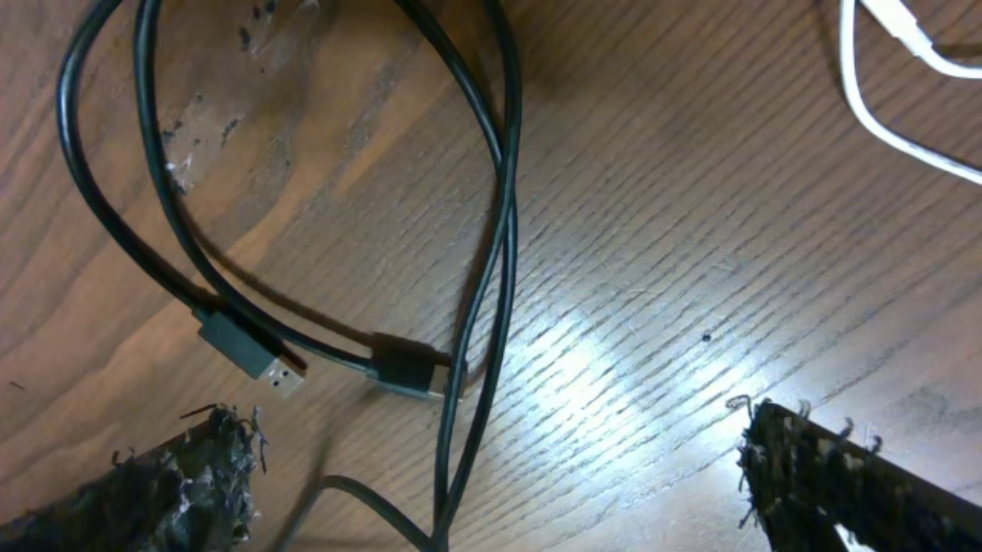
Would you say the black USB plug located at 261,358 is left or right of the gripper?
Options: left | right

left

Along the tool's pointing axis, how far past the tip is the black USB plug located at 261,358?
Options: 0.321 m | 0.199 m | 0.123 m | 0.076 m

0.076 m

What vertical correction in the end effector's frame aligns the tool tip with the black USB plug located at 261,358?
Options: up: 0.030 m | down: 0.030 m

down: 0.030 m

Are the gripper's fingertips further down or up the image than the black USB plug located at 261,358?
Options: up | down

down

